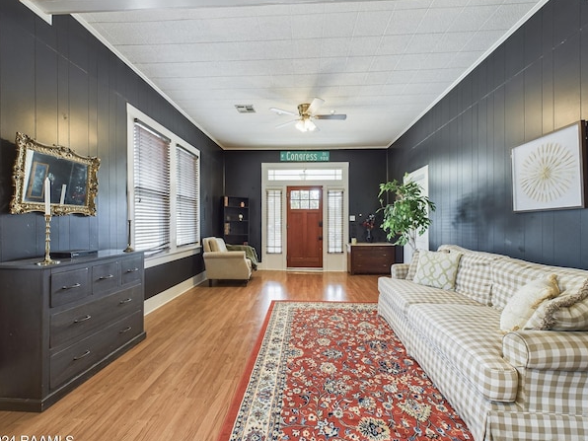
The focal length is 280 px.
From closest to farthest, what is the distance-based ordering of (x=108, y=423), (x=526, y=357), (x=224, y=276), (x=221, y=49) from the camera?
(x=526, y=357) → (x=108, y=423) → (x=221, y=49) → (x=224, y=276)

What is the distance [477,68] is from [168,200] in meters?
4.40

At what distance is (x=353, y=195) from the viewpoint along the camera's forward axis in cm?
701

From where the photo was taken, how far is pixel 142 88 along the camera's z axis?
11.7 feet

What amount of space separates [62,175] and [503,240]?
4.14 meters

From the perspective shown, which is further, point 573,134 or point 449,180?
point 449,180

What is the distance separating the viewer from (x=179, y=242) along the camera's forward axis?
460 centimetres

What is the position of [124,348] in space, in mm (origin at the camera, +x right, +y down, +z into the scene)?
(-1547, 1172, 2492)

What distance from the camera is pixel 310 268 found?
707 cm

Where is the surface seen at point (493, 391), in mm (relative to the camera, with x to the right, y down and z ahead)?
(977, 837, 1354)

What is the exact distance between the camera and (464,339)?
166 centimetres

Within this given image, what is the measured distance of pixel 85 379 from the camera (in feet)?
6.66

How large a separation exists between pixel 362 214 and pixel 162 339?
5360mm

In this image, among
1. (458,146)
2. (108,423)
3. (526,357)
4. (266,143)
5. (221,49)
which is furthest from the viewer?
(266,143)

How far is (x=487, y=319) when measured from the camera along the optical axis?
6.63ft

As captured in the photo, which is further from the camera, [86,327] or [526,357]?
[86,327]

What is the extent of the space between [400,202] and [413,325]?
2.04 meters

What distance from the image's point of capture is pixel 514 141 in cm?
267

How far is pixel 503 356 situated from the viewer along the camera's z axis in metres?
1.47

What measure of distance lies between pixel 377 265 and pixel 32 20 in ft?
20.8

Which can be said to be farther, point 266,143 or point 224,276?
point 266,143

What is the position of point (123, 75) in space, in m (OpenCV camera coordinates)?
(-1.97, -1.67, 3.22)

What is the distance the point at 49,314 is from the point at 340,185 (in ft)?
20.0
